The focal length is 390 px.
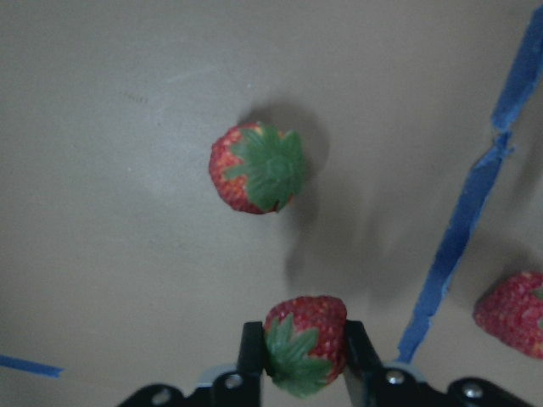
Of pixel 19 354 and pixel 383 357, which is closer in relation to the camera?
pixel 383 357

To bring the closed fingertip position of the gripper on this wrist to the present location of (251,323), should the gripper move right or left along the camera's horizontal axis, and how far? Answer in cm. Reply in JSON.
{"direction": "left", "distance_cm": 2.1}

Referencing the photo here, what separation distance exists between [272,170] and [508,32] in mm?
83

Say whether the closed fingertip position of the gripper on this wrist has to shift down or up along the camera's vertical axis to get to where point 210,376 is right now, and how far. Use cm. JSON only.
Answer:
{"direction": "down", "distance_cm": 3.1}

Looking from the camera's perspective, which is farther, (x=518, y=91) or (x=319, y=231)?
(x=319, y=231)

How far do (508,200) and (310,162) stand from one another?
73mm

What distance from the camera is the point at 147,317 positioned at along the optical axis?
0.193 m

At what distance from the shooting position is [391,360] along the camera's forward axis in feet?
0.609

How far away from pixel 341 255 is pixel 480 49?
88 millimetres

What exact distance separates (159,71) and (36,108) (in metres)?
0.053

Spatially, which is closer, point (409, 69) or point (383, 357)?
point (409, 69)

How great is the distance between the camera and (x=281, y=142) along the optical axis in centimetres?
12.3

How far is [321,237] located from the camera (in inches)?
6.29

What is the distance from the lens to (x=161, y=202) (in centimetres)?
16.1

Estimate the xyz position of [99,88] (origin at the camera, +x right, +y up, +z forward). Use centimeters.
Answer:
(-6.3, 4.2, 14.2)

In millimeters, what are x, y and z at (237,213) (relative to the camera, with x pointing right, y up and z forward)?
(-14, -3, 159)

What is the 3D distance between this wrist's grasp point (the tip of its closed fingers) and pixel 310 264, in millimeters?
33

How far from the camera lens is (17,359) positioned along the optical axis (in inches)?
8.71

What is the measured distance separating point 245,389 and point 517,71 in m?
0.126

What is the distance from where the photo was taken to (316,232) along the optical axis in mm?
159

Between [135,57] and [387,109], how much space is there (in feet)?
0.289

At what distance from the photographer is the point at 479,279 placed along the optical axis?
0.524ft

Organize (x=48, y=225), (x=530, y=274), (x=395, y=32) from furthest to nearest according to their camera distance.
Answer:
(x=48, y=225), (x=530, y=274), (x=395, y=32)

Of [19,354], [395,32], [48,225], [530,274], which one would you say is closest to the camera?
[395,32]

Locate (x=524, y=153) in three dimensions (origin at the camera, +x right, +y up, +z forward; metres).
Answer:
(0.086, 0.018, 0.135)

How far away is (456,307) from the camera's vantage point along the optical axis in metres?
0.168

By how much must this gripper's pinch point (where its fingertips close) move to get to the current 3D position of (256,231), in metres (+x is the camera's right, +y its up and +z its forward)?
(-0.019, 0.047, 0.002)
